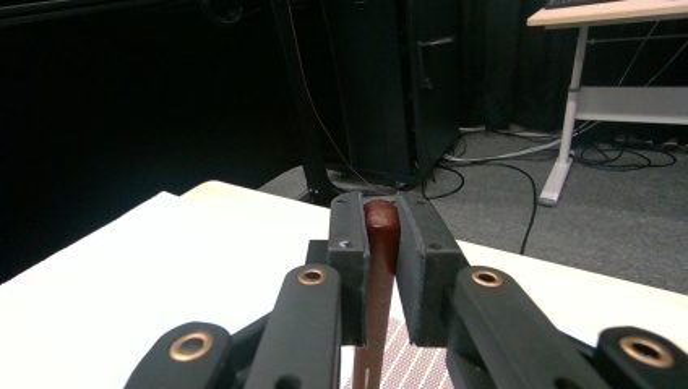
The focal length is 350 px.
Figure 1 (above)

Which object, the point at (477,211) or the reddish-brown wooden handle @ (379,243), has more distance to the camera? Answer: The more distant is the point at (477,211).
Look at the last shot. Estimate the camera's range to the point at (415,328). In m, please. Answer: Approximately 0.08 meters.
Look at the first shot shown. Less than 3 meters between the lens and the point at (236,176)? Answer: Yes
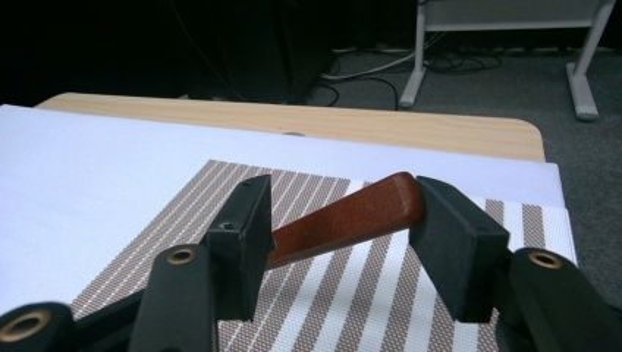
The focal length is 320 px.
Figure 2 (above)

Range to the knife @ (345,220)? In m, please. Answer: Looks like 0.11 meters.
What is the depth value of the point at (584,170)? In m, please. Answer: It's 1.15 meters away.
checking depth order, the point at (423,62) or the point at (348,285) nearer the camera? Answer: The point at (348,285), it seems.
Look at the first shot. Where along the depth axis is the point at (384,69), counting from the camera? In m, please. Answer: Somewhere near 1.41 meters.
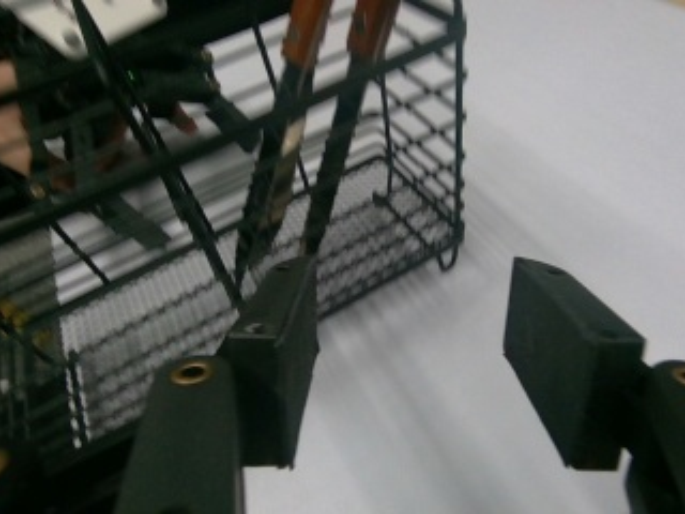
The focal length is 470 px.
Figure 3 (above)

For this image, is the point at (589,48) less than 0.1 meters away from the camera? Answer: No
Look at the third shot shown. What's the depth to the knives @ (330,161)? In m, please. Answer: I'd estimate 0.20 meters.
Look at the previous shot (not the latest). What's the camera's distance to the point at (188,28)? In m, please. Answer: Roughly 1.46 meters from the viewpoint.
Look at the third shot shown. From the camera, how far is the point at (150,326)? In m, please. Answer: Roughly 0.25 meters.
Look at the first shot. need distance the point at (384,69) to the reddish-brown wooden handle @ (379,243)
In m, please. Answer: The distance is about 1.42 meters.
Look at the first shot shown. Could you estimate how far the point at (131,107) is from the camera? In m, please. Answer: 1.05 meters.
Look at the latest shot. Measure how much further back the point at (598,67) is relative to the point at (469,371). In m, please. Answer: Close to 0.12 meters.
